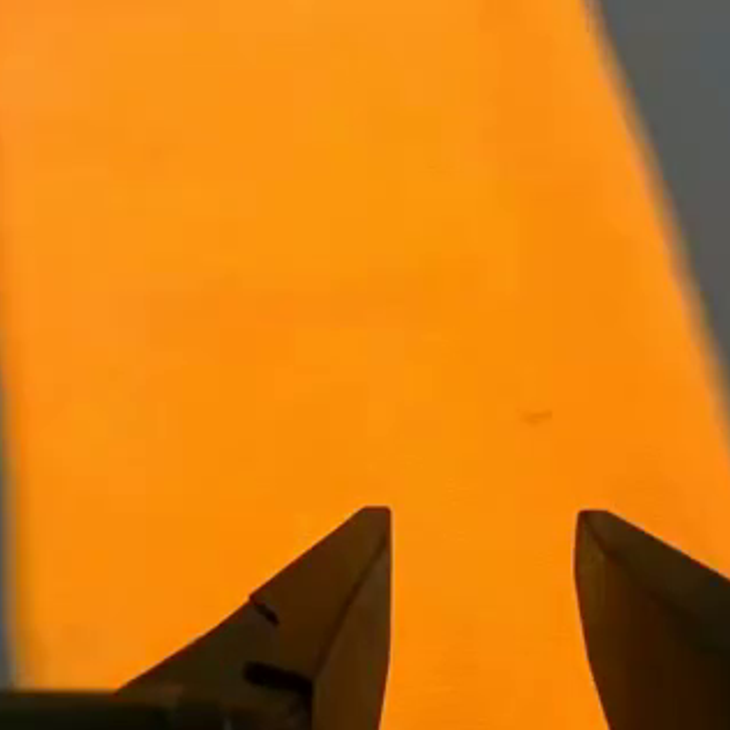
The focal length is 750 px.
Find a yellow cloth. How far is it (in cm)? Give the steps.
Pixel: (336, 319)
Endpoints: (4, 438), (717, 370)
Size in pixels = sqrt((717 - 4)^2 + (438 - 370)^2) = 716 px
True size ≈ 16.3 cm
Depth = focal length * true size / size in pixels = 750 * 16.3 / 716 = 17.1 cm
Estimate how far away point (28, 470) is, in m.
0.161
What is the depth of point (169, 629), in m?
0.154
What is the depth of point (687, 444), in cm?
17.1
